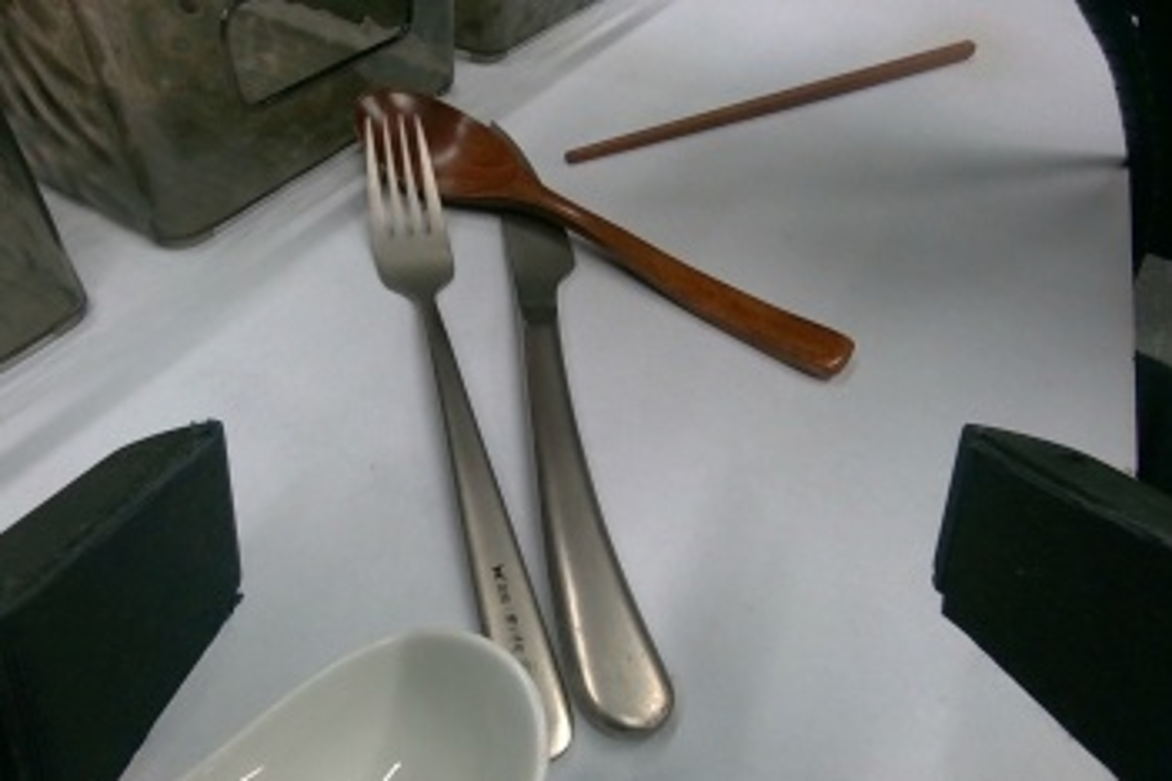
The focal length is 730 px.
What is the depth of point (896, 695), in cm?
14.4
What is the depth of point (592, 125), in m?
0.294
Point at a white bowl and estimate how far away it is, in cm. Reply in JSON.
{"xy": [415, 725], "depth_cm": 12.3}
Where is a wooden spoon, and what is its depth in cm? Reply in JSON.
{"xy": [489, 175], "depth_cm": 24.2}
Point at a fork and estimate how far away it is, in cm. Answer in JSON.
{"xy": [409, 241], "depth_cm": 22.5}
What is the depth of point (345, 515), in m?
0.164
